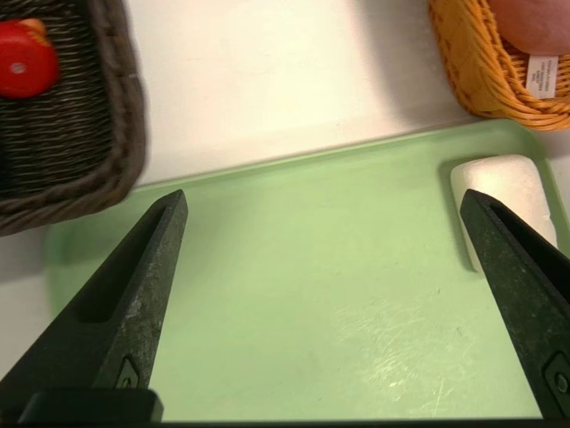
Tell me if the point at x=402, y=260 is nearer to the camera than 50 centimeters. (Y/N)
Y.

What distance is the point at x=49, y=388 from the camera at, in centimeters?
Approximately 6.2 centimeters.

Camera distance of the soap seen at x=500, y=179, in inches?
Its depth is about 10.9 inches.

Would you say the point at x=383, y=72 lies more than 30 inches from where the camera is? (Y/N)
N.

